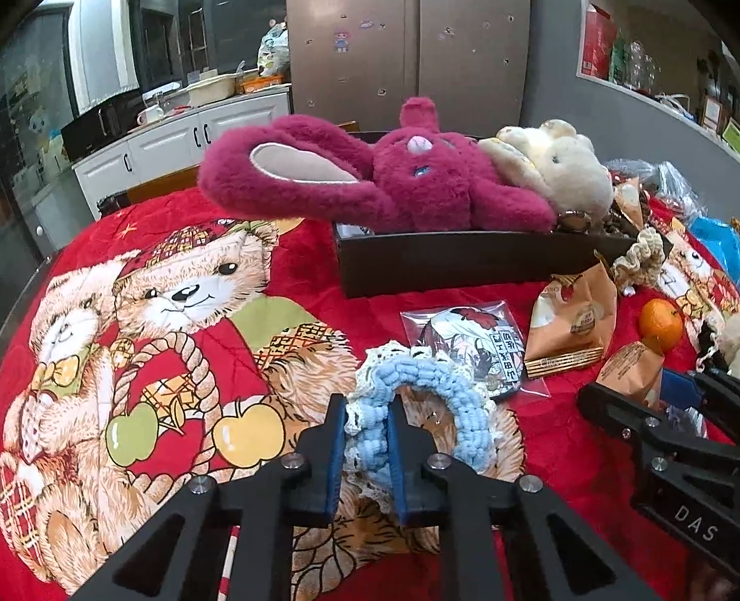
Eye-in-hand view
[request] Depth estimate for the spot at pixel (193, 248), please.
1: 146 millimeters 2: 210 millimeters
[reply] 2: 210 millimeters
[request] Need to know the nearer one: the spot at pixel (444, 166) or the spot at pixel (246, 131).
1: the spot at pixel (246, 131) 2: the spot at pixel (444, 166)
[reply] 1: the spot at pixel (246, 131)
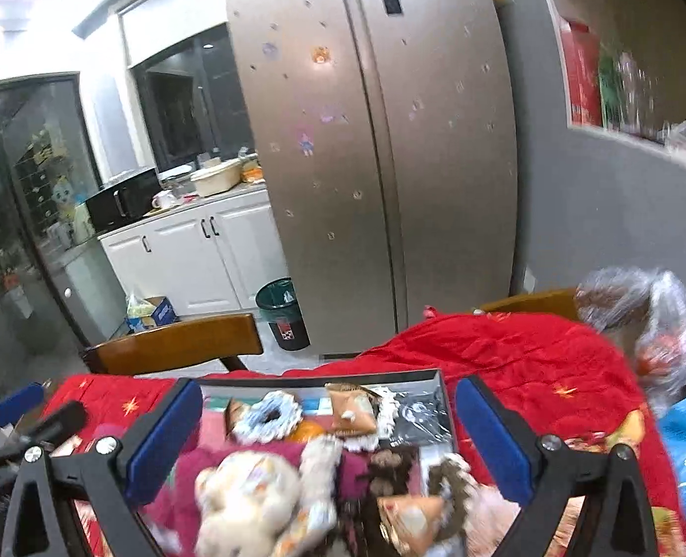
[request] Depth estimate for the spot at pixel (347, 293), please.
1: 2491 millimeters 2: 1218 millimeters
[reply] 2: 1218 millimeters
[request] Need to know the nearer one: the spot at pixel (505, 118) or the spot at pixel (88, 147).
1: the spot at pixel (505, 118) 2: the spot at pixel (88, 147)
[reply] 1: the spot at pixel (505, 118)
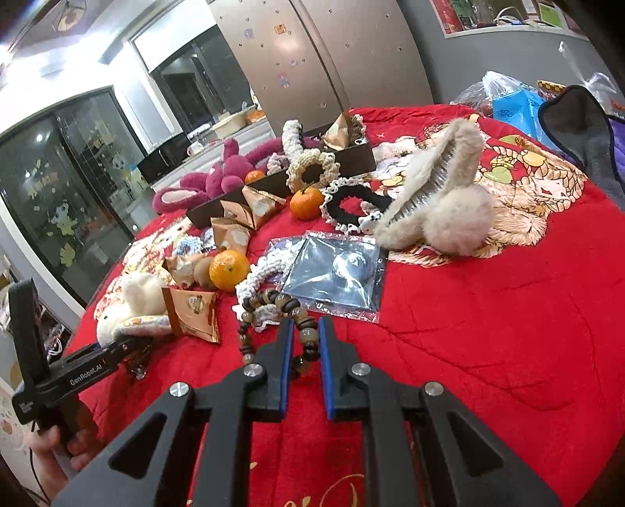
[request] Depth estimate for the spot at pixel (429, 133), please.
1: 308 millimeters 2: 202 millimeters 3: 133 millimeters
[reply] 1: 308 millimeters
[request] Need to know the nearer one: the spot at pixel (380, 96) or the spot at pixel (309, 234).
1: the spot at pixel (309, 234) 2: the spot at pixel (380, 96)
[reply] 1: the spot at pixel (309, 234)
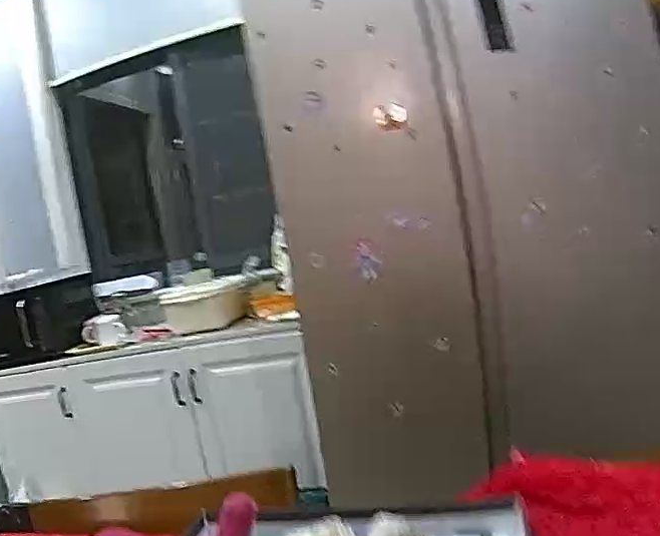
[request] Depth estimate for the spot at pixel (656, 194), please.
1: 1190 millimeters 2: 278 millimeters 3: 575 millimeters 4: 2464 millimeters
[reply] 1: 1190 millimeters
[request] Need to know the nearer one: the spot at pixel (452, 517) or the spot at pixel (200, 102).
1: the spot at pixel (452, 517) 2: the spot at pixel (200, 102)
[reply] 1: the spot at pixel (452, 517)
